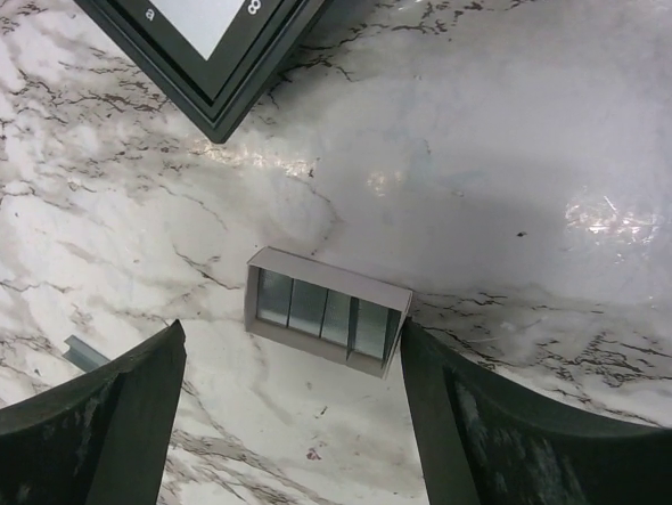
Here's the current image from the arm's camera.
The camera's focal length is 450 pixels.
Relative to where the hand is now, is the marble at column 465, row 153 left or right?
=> right
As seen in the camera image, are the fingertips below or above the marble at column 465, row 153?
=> below
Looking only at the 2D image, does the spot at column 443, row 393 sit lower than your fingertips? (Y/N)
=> Y
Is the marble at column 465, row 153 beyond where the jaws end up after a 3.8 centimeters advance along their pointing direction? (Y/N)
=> N
